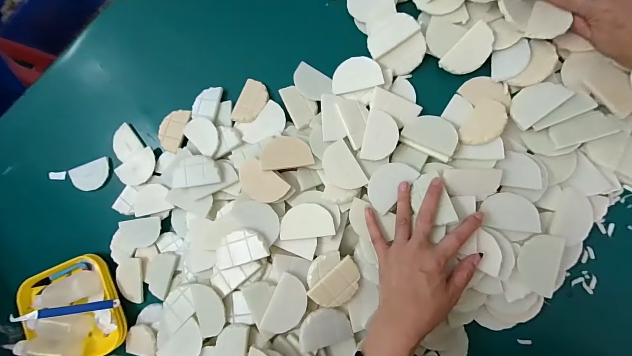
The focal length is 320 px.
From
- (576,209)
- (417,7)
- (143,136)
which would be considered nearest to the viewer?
(576,209)

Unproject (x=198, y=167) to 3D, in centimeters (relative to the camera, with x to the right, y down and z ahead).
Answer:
(-16.2, -1.4, 43.8)

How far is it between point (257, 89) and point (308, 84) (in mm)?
74

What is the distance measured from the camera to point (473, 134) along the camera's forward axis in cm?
40.1

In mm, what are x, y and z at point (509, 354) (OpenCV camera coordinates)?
(244, 223, 402)

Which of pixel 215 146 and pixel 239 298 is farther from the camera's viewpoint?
pixel 215 146

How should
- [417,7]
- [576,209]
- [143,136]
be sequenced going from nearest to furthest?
[576,209]
[417,7]
[143,136]

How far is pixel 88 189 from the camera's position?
509 millimetres

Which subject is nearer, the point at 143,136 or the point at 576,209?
the point at 576,209

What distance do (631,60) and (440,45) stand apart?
0.204m

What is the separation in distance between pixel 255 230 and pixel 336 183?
0.386 ft

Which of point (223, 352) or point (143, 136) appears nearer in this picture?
point (223, 352)

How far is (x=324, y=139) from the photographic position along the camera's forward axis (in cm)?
42.2

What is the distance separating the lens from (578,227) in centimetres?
37.8

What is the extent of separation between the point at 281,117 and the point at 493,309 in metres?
0.361

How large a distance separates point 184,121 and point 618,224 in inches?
23.45

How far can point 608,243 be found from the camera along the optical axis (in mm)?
390

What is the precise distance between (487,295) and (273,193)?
286 mm

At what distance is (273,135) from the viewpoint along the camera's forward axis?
1.419 feet

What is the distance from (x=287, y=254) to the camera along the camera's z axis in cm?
40.2

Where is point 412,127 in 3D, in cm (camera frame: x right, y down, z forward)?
(12.8, -6.7, 42.2)

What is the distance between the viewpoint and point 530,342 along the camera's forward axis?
39.8 centimetres

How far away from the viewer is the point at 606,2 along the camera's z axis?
35.2 cm
